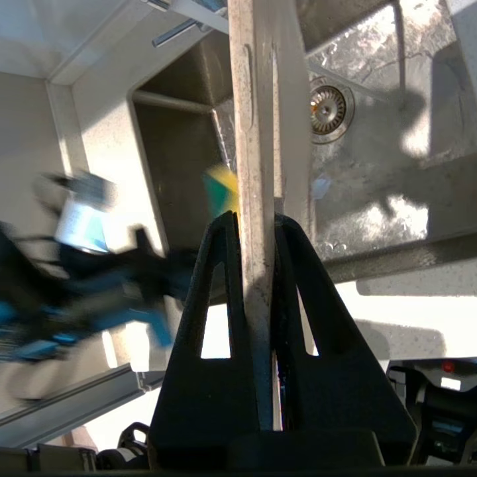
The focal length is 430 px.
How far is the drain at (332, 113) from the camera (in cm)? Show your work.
Physical size ≈ 9.5 cm
Edges: (332, 85), (332, 140)
Size in the image = 140 − 85 = 55 px
Depth = focal length × physical size ÷ size in the image = 430 × 9.5 ÷ 55 = 74.3 cm
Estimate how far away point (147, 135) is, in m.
0.77
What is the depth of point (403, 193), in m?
0.65
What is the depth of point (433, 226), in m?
0.62
